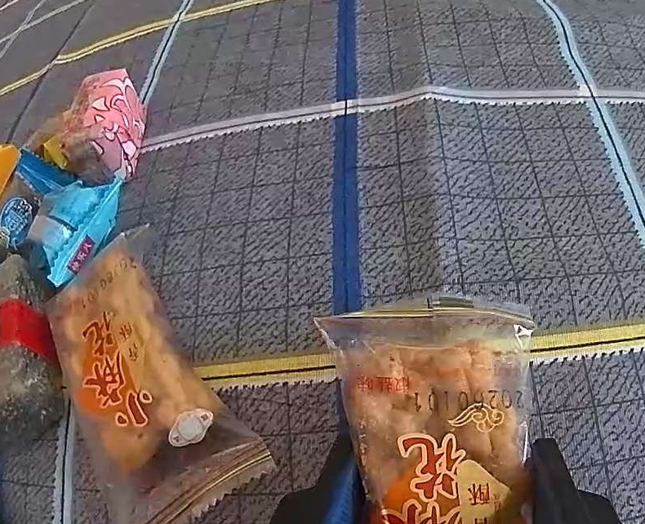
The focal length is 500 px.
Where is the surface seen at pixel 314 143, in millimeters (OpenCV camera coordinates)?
(-4, -46, 194)

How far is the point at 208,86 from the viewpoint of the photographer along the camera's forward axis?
23.0 cm

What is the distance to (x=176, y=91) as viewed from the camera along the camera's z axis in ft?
0.77

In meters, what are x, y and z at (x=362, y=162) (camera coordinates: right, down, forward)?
(0.014, -0.036, 0.182)

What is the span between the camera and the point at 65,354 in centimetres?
15.0

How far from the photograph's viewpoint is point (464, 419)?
0.328ft

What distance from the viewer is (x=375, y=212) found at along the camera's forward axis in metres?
0.17

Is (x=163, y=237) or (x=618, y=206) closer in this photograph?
(x=618, y=206)

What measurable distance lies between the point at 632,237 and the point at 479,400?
0.09 meters

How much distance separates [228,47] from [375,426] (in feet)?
0.70

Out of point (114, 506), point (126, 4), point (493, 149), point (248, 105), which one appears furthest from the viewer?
point (126, 4)

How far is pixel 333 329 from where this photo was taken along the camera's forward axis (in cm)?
12.6

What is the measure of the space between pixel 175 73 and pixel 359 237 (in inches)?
5.98

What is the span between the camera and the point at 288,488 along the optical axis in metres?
0.13

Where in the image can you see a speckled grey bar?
[5,364]

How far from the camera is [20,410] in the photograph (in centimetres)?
14.2

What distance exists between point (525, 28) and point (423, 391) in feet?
0.62

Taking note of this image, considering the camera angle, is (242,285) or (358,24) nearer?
(242,285)
